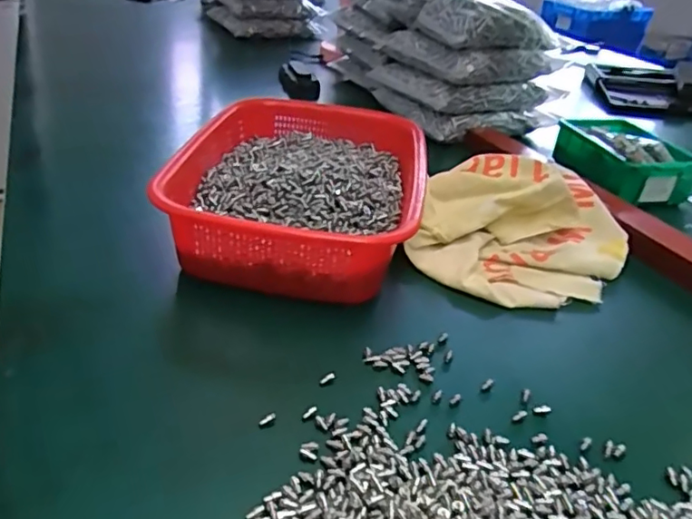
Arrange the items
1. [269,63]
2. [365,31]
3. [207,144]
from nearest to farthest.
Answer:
[207,144]
[365,31]
[269,63]

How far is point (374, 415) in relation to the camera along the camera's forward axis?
348mm

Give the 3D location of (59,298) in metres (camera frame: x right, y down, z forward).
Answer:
(-0.219, 0.030, 0.423)

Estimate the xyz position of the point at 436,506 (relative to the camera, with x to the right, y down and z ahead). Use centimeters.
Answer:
(4.6, 12.6, 29.5)

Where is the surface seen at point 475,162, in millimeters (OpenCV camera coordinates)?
(121, -90, 543)

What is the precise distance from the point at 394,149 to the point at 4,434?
45.5 centimetres

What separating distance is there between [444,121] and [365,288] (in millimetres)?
392

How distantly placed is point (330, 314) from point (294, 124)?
0.281 m

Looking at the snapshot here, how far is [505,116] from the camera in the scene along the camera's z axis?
2.618 feet

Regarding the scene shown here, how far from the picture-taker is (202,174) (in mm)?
514

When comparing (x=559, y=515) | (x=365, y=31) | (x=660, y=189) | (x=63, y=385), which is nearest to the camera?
(x=559, y=515)

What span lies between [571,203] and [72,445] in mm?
462

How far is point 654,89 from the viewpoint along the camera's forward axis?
41.20 inches

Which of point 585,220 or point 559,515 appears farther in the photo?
point 585,220

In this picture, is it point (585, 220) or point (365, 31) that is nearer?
point (585, 220)

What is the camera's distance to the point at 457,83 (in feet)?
2.374

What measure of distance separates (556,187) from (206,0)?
1126 millimetres

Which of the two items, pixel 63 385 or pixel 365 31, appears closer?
pixel 63 385

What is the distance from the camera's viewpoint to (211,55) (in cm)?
122.5

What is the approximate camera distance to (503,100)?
30.79 inches

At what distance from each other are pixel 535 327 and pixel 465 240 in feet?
0.334

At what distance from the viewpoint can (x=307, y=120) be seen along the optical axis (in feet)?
2.077

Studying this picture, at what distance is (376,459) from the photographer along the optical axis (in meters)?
0.320
